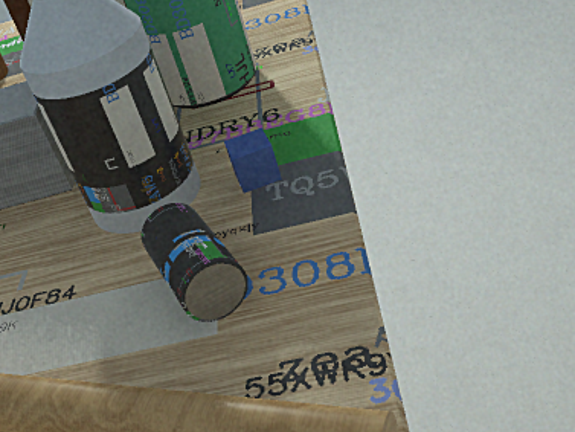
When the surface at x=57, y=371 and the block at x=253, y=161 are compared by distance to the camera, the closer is the surface at x=57, y=371.
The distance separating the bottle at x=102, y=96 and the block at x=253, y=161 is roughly 9 centimetres.
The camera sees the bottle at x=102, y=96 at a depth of 38 centimetres.
